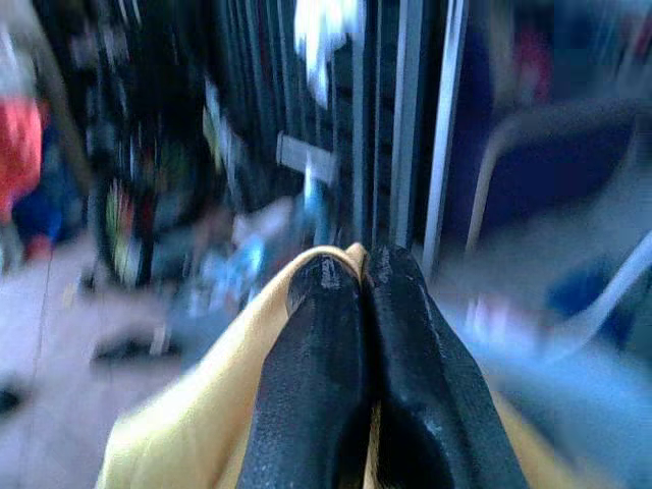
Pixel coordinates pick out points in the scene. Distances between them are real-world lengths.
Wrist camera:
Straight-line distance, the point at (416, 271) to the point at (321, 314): 2.6 cm.
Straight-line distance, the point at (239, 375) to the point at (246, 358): 0.4 cm.
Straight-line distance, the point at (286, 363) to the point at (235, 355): 3.6 cm.
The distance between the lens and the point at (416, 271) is 8.5 cm.
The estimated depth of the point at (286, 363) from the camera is 6.3 cm.
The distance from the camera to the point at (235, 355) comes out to 9.5 cm.
